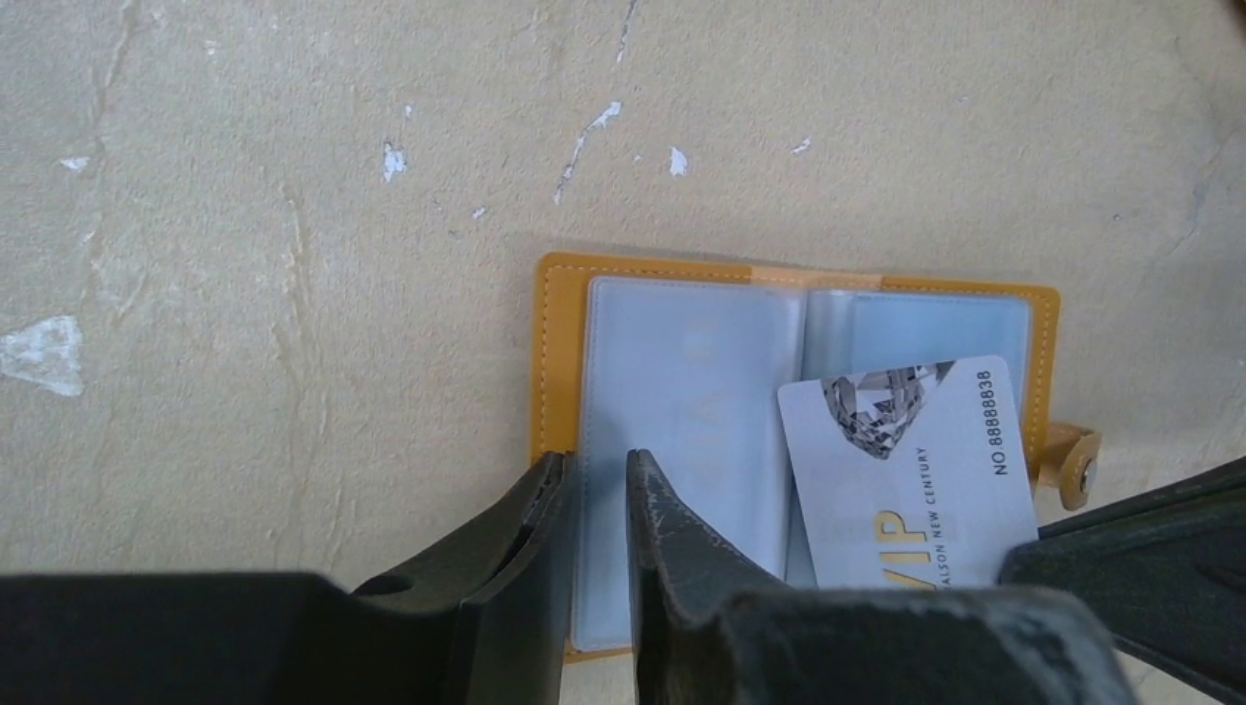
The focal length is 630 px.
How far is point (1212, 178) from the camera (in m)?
0.214
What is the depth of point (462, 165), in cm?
15.3
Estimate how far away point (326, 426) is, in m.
0.151
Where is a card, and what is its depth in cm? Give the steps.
Pixel: (905, 454)
Endpoints: (799, 497), (1025, 465)
Span in pixels = √((1025 - 799)² + (497 - 465)²) = 228 px
Physical span ≈ 5.3 cm
Depth = focal length × physical span / span in pixels = 630 × 5.3 / 228 = 14.6 cm
